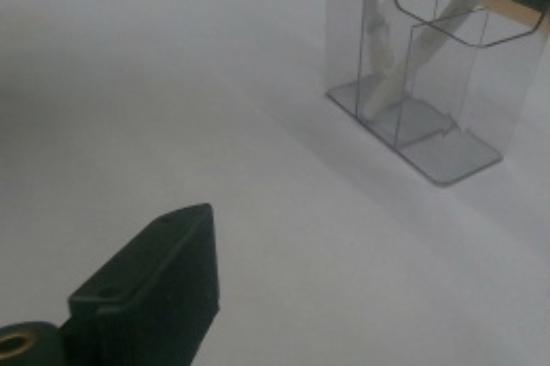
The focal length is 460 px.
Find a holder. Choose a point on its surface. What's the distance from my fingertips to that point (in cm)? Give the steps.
Where the fingertips would meet: pixel (370, 227), depth ≈ 11.2 cm
Holder: pixel (432, 70), depth ≈ 23.4 cm
Forward = object depth - fingertip depth = 23.4 - 11.2 = 12.2 cm
Right of the fingertips ≈ 4.1 cm
Down from the fingertips ≈ -7.3 cm
Total distance = sqrt(forward^2 + right^2 + down^2) = sqrt(12.2^2 + 4.1^2 + (-7.3)^2) = 14.8 cm
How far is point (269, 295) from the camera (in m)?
0.207
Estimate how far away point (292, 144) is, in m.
0.291
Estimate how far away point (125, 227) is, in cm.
23.2
